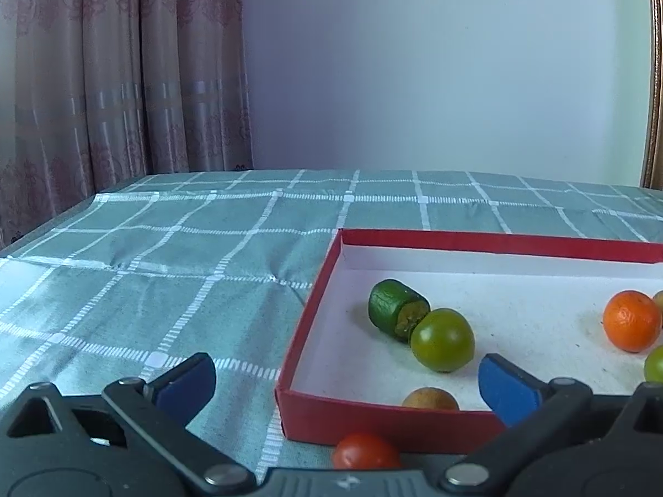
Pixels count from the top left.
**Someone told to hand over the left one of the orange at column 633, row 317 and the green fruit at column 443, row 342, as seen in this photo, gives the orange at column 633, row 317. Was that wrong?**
Yes

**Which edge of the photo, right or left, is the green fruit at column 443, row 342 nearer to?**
Right

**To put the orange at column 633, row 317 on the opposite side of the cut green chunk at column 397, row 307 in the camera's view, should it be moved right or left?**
Left

